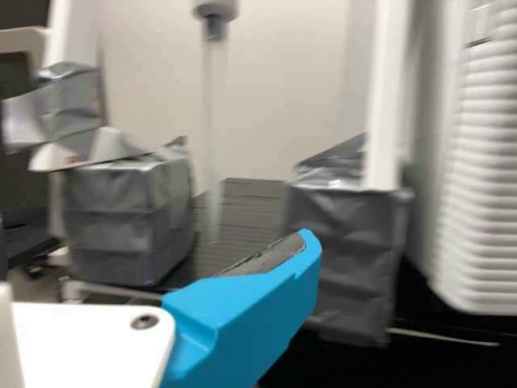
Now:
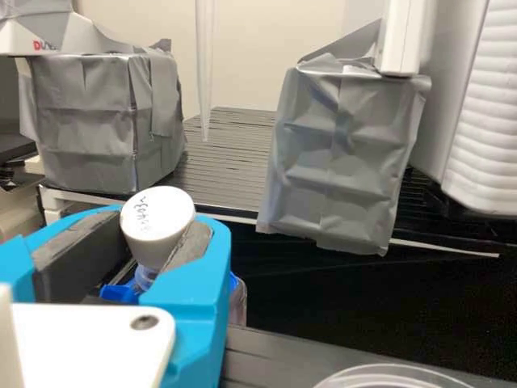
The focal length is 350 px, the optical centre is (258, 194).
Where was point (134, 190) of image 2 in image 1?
[150, 282]
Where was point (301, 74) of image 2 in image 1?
[298, 189]
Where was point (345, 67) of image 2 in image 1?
[336, 180]
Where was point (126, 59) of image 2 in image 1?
[148, 169]
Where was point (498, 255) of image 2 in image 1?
[493, 344]
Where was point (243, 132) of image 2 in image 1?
[251, 208]
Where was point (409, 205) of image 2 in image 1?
[408, 291]
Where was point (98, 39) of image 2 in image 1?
[122, 146]
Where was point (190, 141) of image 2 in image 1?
[201, 220]
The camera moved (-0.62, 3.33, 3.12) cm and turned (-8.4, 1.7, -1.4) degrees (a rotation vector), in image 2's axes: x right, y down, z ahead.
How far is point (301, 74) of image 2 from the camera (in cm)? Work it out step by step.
In image 1: (298, 189)
Lens distortion: small
With the camera's turn undone = (298, 189) rotated by (8.4, -1.7, 1.4) degrees = (289, 138)
Disparity in y = 138 - 74 = 64 px
Pixels from centre = 138 - 194 = -56 px
Depth = (focal length × move down - pixels from centre × move ahead) / disparity = (350 × 3.33 - (-56) × 3.12) / 64 = (1165.5 - (-174.72)) / 64 = 1340.22 / 64 = 20.9 cm
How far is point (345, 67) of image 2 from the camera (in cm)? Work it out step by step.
In image 1: (336, 180)
Lens distortion: small
With the camera's turn undone = (336, 180) rotated by (8.4, -1.7, 1.4) degrees = (327, 130)
Disparity in y = 130 - 67 = 63 px
Pixels from centre = 130 - 194 = -64 px
Depth = (focal length × move down - pixels from centre × move ahead) / disparity = (350 × 3.33 - (-64) × 3.12) / 63 = (1165.5 - (-199.68)) / 63 = 1365.18 / 63 = 21.7 cm
